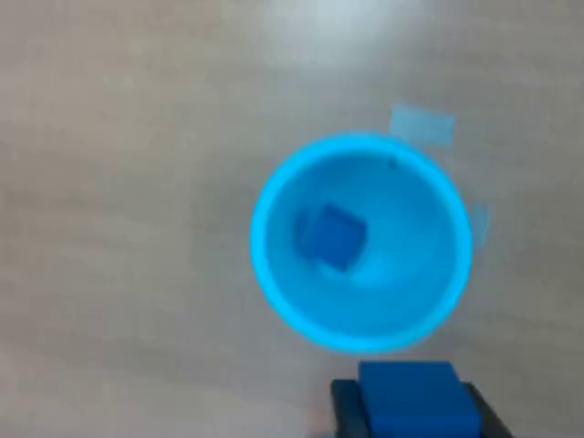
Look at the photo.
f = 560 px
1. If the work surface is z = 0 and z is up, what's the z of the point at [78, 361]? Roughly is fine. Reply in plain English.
It's 0mm up.
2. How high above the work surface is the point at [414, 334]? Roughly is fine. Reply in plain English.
It's 73mm up.
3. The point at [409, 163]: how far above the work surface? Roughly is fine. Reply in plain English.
Its height is 74mm.
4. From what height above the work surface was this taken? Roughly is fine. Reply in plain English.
The camera is at 318mm.
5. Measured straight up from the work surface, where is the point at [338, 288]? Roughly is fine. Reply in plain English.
Its height is 17mm.
